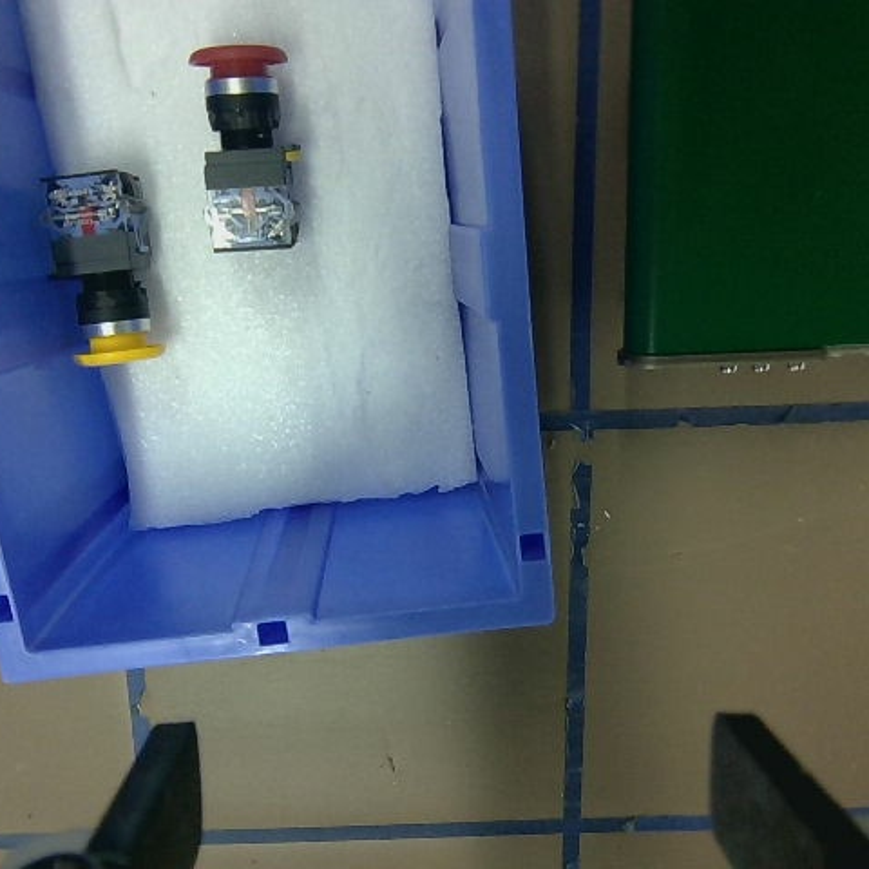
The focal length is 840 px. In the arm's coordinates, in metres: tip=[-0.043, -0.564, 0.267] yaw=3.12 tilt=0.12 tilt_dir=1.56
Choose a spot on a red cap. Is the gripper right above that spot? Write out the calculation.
Red cap: pixel (230, 62)
Going straight down, the gripper lands at: (408, 442)
Error right in the picture ≈ -0.071 m
Error up in the picture ≈ 0.163 m
Picture right, in the arm's axes = (cos(yaw), sin(yaw)) = (cos(3.12), sin(3.12)) = (-1.000, 0.022)
Picture up, in the arm's axes = (-sin(yaw), cos(yaw)) = (-0.022, -1.000)
Move = error right * picture right + error up * picture up = -0.071 * (-1.000, 0.022) + 0.163 * (-0.022, -1.000) = (0.067, -0.165) m
New position = tip + move = (-0.043, -0.564) + (0.067, -0.165) = (0.024, -0.729) m
Length of the move = sqrt(0.067^2 + (-0.165)^2) = 0.178 m
Lined up (within 0.02 m)? 0.178 >= 0.02, so no
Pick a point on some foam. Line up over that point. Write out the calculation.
Foam: pixel (308, 381)
Going straight down, the gripper lands at: (408, 442)
Error right in the picture ≈ -0.046 m
Error up in the picture ≈ 0.030 m
Picture right, in the arm's axes = (cos(yaw), sin(yaw)) = (cos(3.12), sin(3.12)) = (-1.000, 0.022)
Picture up, in the arm's axes = (-sin(yaw), cos(yaw)) = (-0.022, -1.000)
Move = error right * picture right + error up * picture up = -0.046 * (-1.000, 0.022) + 0.030 * (-0.022, -1.000) = (0.045, -0.031) m
New position = tip + move = (-0.043, -0.564) + (0.045, -0.031) = (0.002, -0.595) m
Length of the move = sqrt(0.045^2 + (-0.031)^2) = 0.055 m
Lined up already (within 0.02 m)? 0.055 >= 0.02, so no
